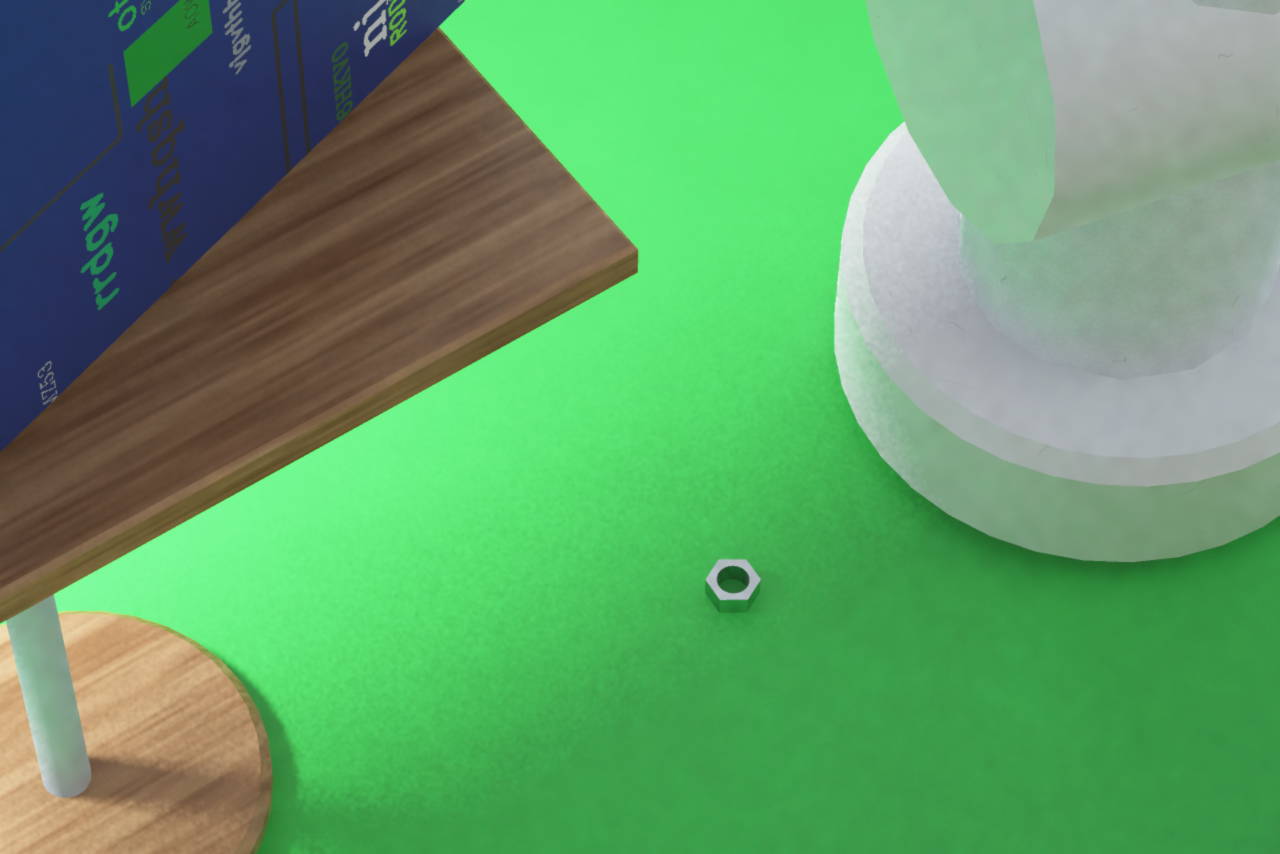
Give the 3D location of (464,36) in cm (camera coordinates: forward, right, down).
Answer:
(82.8, -3.9, -8.8)

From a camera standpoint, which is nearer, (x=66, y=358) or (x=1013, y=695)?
(x=66, y=358)

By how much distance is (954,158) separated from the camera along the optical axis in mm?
688

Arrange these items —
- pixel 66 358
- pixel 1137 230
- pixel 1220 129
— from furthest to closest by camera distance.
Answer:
1. pixel 1137 230
2. pixel 1220 129
3. pixel 66 358

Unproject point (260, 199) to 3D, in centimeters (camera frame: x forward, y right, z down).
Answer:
(58.8, -6.1, -3.6)

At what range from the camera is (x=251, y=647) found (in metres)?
0.734

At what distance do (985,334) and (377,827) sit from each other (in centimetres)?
15.6

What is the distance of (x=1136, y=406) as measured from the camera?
728 millimetres

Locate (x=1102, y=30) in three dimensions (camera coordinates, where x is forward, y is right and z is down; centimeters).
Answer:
(63.2, 7.9, -6.8)

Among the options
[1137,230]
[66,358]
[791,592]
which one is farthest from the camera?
[791,592]

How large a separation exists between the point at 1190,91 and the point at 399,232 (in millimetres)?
149

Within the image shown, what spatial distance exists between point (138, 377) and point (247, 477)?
0.024m

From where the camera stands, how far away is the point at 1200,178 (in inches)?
26.29

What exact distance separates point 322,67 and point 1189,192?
18.4 centimetres

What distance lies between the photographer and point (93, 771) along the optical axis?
2.321 feet

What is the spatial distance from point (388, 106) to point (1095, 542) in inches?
8.08

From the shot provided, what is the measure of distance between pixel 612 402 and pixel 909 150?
3.19 inches

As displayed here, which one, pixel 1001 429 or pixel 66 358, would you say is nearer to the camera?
pixel 66 358

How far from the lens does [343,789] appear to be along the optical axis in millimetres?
715

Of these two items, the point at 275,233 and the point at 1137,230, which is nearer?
the point at 275,233

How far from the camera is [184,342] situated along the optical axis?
573mm

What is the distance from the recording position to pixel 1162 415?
2.385 ft

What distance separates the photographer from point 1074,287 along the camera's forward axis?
713 millimetres
